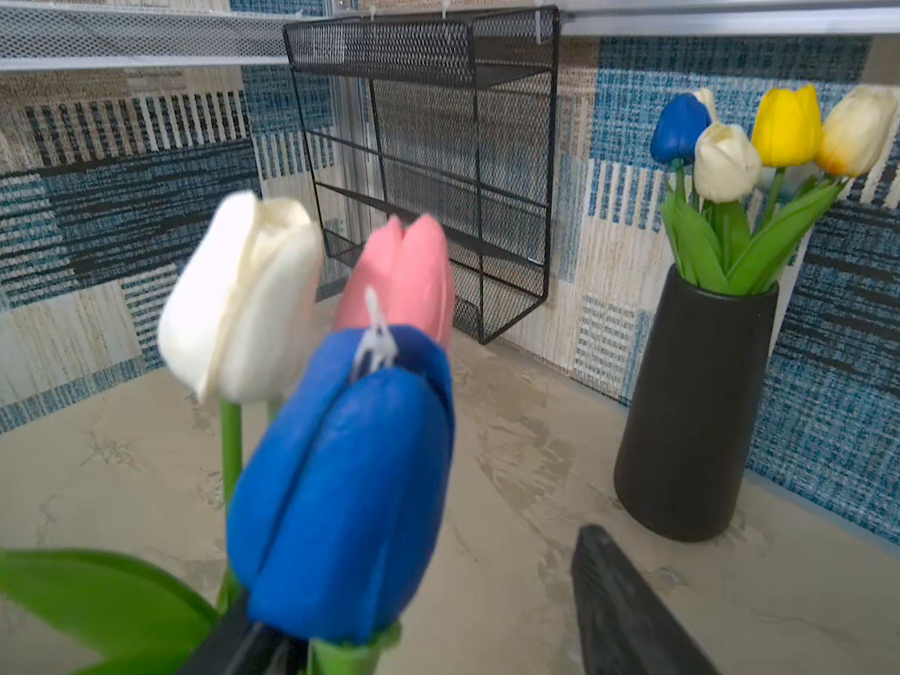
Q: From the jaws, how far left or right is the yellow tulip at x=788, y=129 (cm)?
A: right by 20 centimetres
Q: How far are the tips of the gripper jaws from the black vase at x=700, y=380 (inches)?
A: around 12 inches
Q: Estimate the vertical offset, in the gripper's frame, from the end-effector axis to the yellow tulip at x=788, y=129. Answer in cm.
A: up by 4 centimetres
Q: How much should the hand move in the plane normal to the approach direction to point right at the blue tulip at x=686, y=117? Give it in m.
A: right by 0.15 metres and up by 0.04 metres
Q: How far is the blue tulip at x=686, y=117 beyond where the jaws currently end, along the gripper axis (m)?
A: around 0.25 metres
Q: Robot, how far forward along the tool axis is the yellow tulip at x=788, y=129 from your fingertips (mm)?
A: around 217 millimetres
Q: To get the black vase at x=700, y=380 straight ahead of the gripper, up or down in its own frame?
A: down
